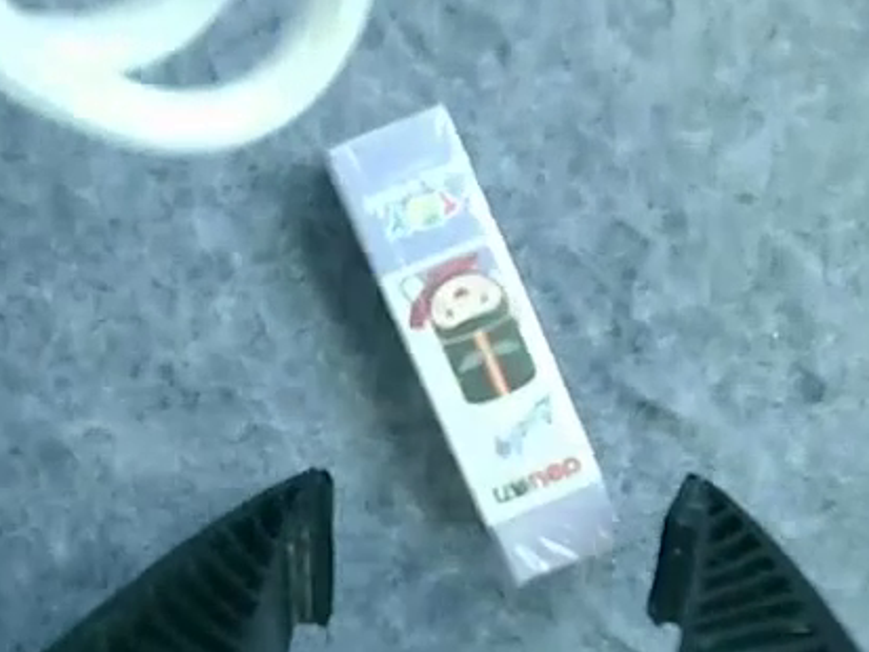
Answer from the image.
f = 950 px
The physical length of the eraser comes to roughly 6.0 cm.
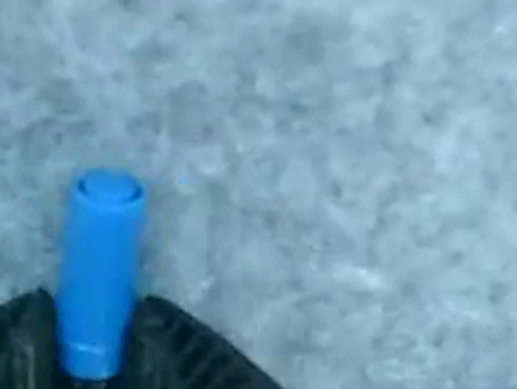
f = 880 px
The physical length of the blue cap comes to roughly 2.7 cm.
